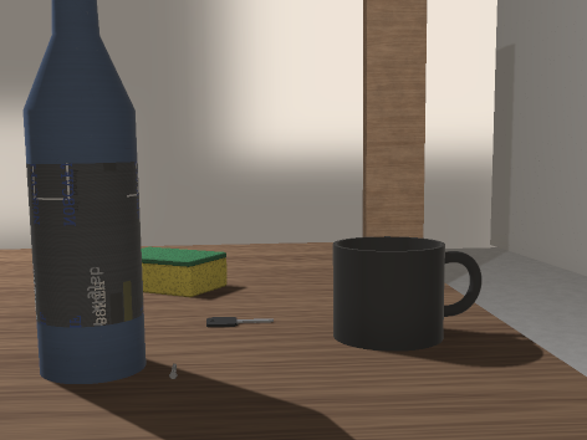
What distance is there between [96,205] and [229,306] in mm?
270

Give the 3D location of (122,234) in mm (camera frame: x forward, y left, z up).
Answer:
(485, 117, -10)

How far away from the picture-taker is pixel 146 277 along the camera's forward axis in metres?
0.781

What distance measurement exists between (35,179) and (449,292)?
18.26 inches

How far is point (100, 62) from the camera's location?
1.575 ft

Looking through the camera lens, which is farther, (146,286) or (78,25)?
(146,286)

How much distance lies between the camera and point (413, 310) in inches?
21.77

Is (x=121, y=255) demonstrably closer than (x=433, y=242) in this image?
Yes

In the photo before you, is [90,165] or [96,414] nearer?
[96,414]

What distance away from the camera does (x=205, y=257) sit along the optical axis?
0.779 meters

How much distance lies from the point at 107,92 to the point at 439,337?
0.316 metres

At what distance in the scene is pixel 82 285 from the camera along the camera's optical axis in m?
0.473

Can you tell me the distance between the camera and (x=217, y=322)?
2.089 ft

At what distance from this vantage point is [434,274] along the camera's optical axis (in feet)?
1.841

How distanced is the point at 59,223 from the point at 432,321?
291mm

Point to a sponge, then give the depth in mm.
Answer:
[182,271], 757 mm

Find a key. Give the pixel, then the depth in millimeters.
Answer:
(230, 321), 641 millimeters

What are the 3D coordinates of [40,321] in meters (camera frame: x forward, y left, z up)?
(0.488, 0.176, -0.070)

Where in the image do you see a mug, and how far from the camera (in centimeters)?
(394, 292), 54.9 centimeters

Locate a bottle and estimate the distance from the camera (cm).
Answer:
(83, 194), 46.8 cm

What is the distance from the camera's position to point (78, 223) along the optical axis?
18.46 inches
